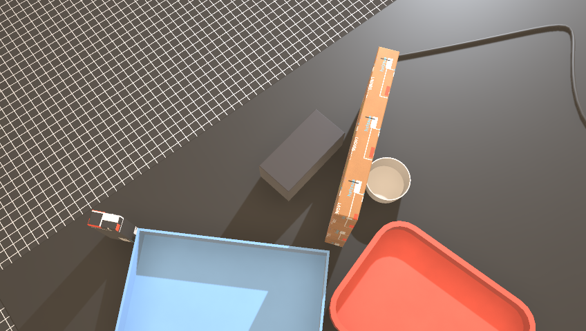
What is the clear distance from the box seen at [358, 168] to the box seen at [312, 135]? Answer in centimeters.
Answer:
1.1
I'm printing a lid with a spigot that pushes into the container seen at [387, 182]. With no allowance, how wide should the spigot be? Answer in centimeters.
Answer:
5.5
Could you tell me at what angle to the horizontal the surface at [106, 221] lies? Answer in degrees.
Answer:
0
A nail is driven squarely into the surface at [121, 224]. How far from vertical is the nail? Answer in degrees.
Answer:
89
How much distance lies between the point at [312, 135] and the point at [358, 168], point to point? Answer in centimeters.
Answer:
14.2
